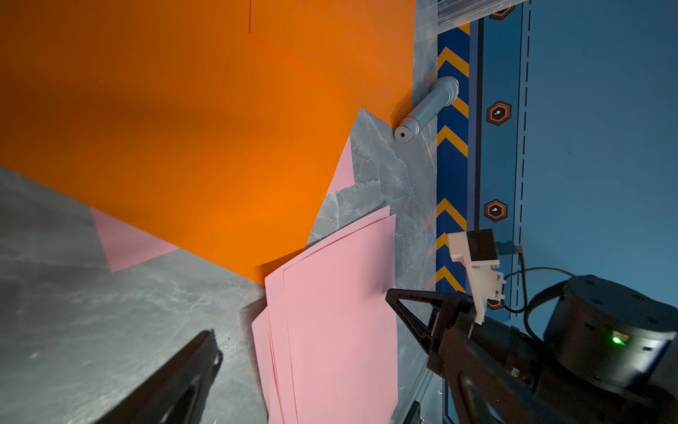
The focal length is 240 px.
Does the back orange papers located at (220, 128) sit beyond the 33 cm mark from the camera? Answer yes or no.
No
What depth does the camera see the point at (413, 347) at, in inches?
~17.6 in
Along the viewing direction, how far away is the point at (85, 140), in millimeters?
~101 mm
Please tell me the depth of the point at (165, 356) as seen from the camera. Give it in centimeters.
~12.8 cm
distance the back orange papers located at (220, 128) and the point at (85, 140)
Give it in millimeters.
~61 mm
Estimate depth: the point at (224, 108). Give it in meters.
~0.147 m
